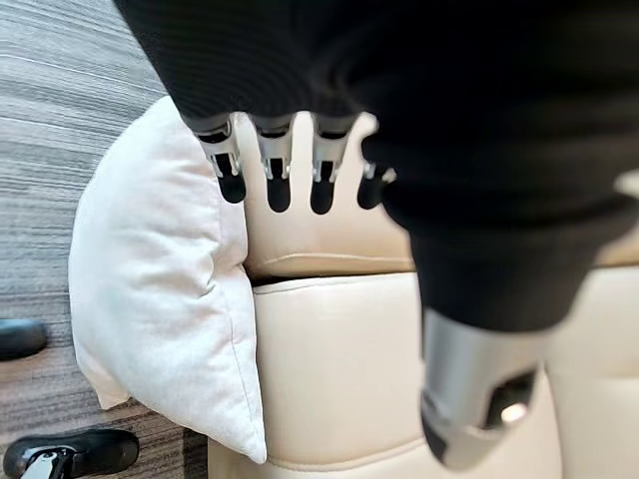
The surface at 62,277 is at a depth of 52.8cm.
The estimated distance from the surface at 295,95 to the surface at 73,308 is 52.8cm.
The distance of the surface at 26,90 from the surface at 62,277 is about 33.4cm.
